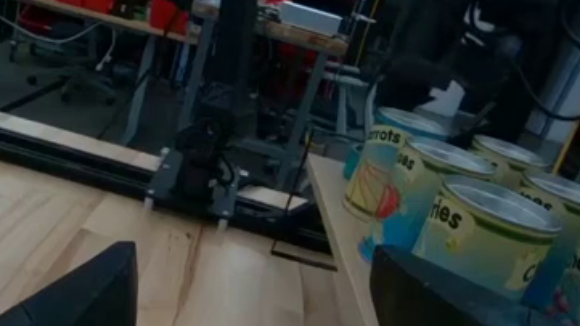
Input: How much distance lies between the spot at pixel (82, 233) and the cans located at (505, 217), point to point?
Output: about 50.0 centimetres
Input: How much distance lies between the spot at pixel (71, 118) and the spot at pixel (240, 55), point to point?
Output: about 297.1 centimetres
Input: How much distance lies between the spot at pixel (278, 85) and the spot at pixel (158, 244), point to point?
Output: about 288.5 centimetres
